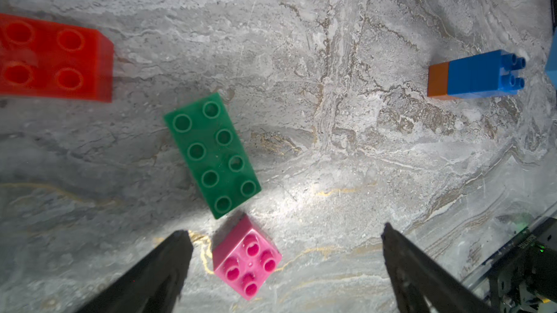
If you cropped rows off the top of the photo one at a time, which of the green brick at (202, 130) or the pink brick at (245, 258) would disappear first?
the green brick
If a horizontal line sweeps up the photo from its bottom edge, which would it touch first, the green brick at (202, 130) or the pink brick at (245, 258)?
the pink brick
